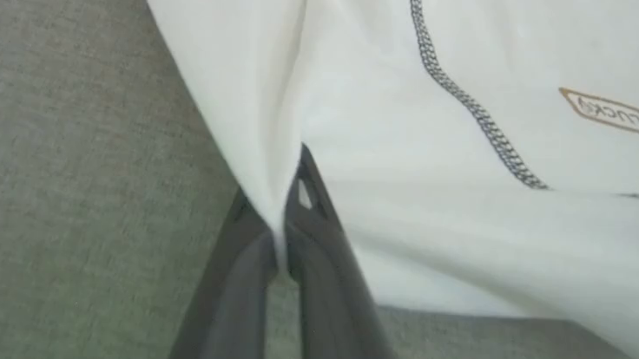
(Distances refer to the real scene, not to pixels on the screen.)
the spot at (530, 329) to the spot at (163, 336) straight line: 11.4 centimetres
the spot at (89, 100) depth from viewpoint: 12.1 centimetres
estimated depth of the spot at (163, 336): 10.8 centimetres
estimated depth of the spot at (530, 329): 14.9 centimetres
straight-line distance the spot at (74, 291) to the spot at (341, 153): 8.4 centimetres
